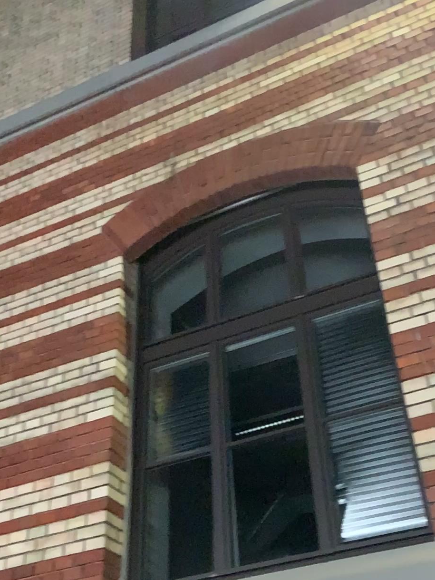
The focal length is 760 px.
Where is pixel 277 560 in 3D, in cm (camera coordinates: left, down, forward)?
(-30, 137, 374)

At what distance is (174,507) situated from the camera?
4.46 meters

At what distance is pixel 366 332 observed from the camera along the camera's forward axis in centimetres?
430

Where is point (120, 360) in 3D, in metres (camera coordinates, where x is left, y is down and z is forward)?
(0.60, 0.44, 4.70)

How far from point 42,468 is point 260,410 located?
1315mm

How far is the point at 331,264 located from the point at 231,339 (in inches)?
30.3

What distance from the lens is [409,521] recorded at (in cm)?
352

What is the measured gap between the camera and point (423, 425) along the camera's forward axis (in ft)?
11.4

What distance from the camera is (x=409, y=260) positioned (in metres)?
4.08

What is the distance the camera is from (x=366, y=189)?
4.57 meters

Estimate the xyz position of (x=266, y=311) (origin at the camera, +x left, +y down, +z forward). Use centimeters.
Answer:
(-31, 13, 470)

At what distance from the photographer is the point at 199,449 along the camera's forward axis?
4.36 m

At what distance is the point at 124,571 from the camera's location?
4494mm

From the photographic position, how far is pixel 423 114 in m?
4.69
